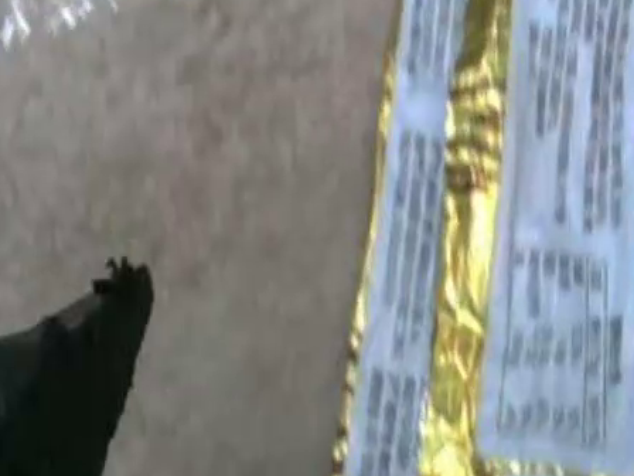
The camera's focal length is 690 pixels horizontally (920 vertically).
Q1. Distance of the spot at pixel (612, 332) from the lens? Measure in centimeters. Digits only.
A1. 13.4

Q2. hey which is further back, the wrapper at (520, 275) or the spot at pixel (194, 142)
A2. spot at pixel (194, 142)

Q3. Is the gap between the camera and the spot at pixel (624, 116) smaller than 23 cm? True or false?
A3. True.

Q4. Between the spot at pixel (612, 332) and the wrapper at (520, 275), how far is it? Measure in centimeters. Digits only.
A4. 2.0

